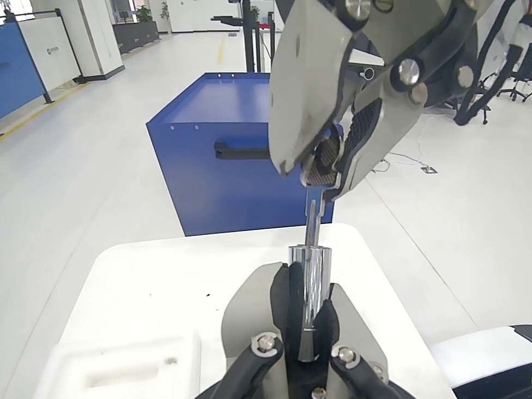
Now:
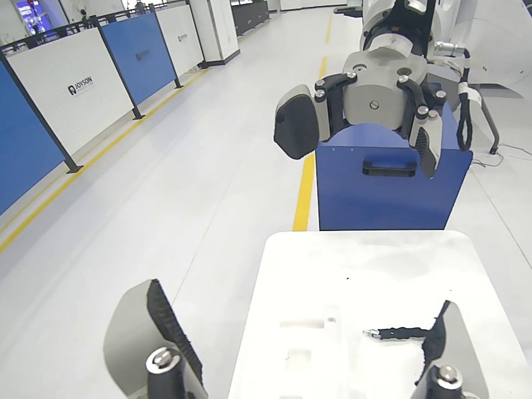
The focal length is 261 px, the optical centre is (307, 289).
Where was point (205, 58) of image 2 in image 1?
[82, 73]
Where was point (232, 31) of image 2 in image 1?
[114, 46]
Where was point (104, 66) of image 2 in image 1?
out of view
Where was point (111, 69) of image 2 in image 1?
out of view
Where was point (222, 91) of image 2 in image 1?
[100, 105]
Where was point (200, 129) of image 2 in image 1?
[70, 144]
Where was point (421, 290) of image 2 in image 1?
hidden
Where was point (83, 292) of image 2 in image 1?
out of view
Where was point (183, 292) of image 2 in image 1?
[35, 343]
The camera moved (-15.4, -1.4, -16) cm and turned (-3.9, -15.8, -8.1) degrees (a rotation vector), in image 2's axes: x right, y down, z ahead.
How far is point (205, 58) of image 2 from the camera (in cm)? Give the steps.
Match in image 1: (82, 73)
Lens distortion: too large to triangulate
Depth ~ 497.7 cm
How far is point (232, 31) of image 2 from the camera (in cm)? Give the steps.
Match in image 1: (114, 46)
Lens distortion: too large to triangulate
Depth ~ 498.7 cm
